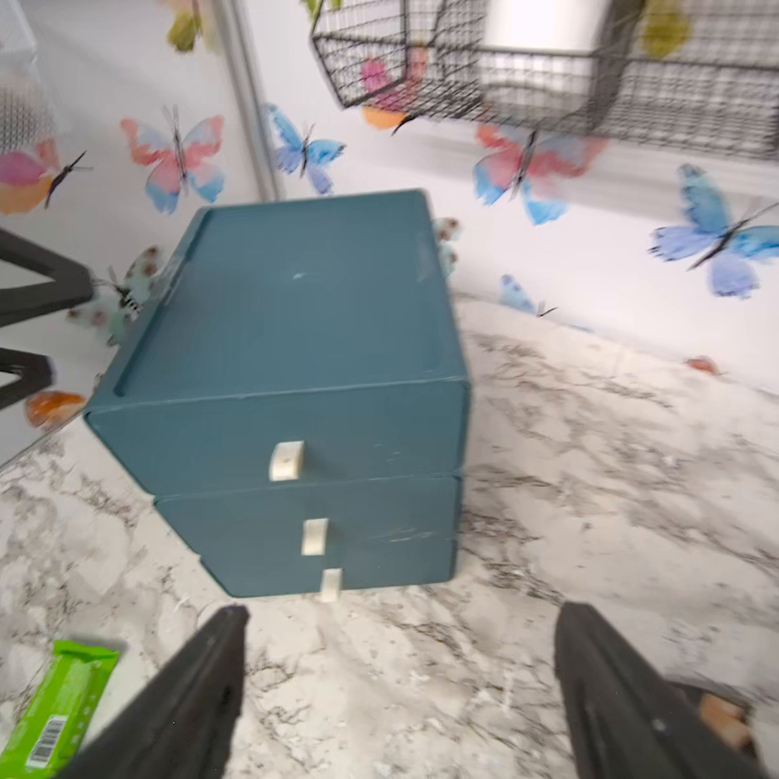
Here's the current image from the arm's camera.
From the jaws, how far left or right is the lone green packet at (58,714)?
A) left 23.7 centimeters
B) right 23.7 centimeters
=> A)
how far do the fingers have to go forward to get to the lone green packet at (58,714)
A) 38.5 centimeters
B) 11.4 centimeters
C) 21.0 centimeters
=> B)
